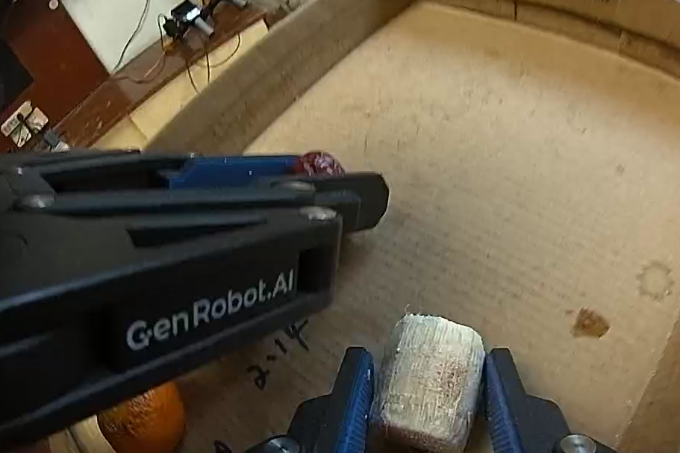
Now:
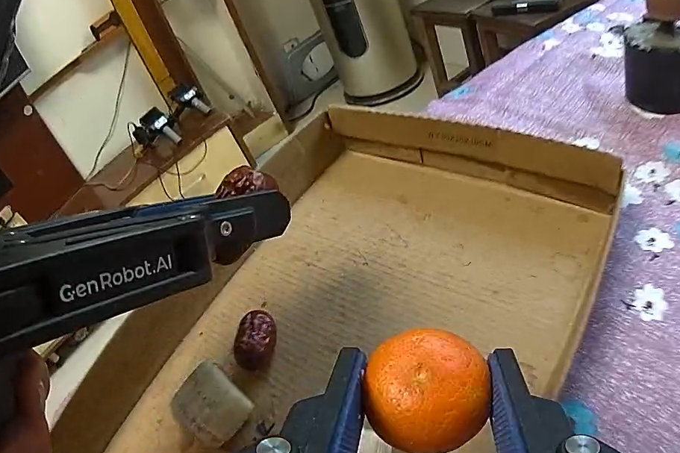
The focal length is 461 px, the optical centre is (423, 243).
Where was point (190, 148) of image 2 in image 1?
[222, 41]
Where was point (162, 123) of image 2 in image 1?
[194, 15]
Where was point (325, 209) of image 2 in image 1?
[392, 57]
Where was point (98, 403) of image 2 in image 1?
hidden
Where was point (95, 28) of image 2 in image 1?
out of view
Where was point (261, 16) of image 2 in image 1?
out of view
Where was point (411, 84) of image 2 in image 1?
out of view
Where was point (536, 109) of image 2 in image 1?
out of view
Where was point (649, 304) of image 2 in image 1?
out of view
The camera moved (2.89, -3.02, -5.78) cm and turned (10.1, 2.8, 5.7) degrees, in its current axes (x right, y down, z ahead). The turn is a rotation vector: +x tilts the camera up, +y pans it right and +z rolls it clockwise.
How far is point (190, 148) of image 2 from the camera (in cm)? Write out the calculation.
In image 1: (222, 41)
Lens distortion: too large to triangulate
Depth by eye ~ 147.1 cm
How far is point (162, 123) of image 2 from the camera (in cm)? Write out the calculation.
In image 1: (194, 15)
Lens distortion: too large to triangulate
Depth by eye ~ 147.6 cm
